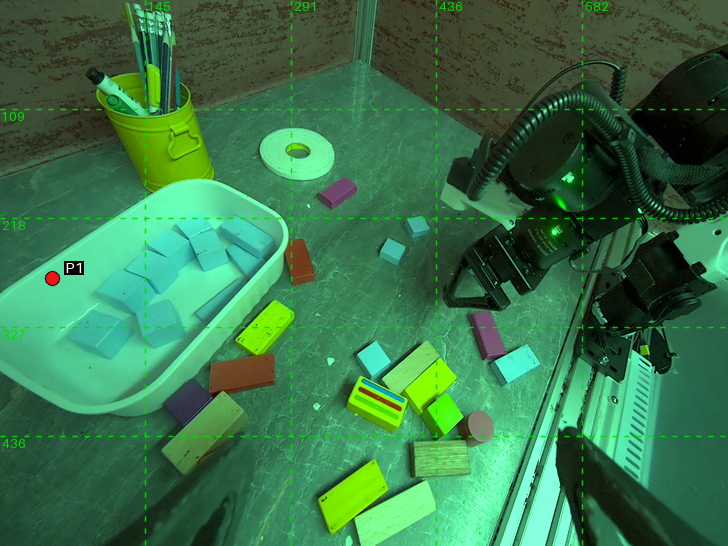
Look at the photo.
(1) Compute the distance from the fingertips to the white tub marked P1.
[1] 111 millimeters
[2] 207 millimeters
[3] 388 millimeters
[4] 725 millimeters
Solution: 3
